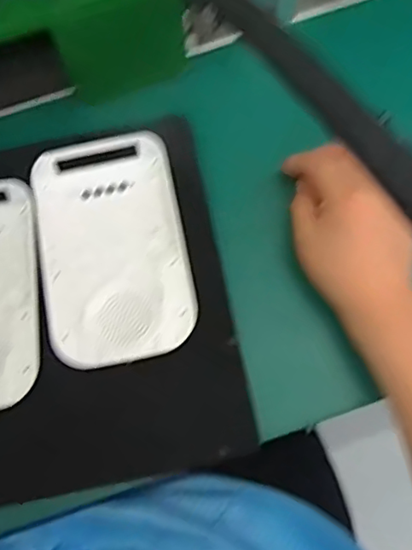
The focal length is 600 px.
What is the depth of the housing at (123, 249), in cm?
42.5
